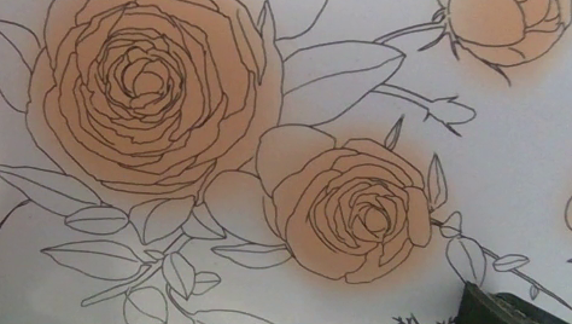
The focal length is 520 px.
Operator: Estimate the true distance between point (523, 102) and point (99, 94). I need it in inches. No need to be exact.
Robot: It comes to 3 inches.
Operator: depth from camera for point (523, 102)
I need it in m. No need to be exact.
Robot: Roughly 0.09 meters from the viewpoint.
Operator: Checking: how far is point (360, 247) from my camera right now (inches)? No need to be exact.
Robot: It's 4 inches away.
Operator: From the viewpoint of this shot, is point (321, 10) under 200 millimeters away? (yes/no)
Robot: yes
